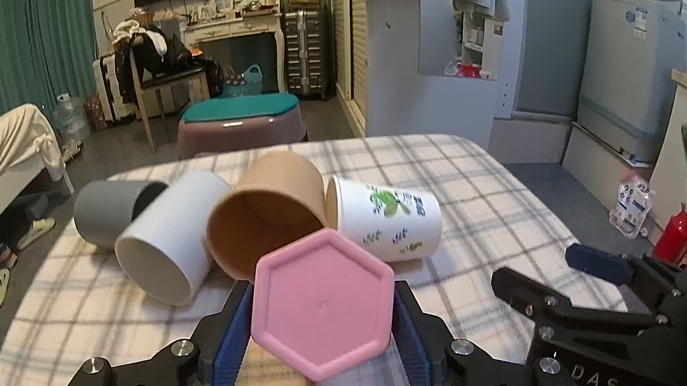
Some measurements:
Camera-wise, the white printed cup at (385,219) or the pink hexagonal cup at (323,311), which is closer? pink hexagonal cup
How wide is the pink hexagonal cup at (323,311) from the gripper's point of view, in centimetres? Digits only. 4.7
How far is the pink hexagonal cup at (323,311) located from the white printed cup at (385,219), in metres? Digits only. 0.124
